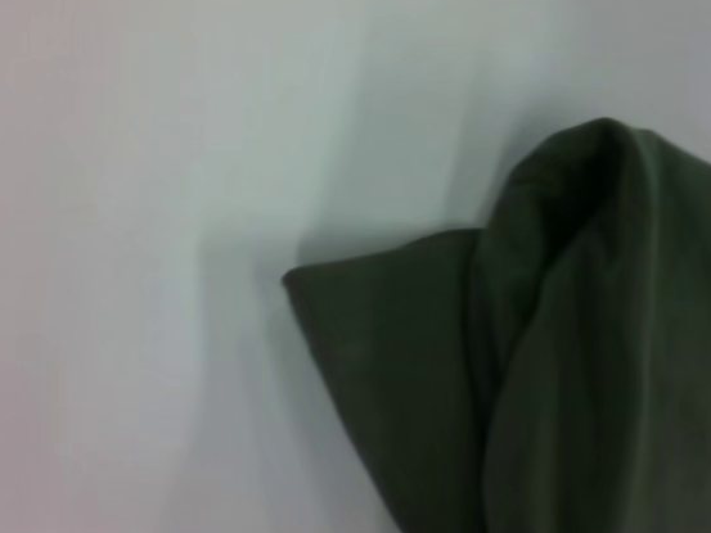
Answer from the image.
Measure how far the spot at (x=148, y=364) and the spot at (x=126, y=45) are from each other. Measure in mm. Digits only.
78
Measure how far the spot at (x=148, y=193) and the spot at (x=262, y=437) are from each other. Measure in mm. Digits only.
68
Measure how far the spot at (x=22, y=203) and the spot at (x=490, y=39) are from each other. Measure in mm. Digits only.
139
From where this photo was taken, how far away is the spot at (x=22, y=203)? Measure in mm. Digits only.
180
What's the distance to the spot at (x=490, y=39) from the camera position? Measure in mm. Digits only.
233
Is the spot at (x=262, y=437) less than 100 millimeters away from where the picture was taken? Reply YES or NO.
NO
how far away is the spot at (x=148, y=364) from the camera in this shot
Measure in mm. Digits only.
189
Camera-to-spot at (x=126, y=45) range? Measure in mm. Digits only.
192
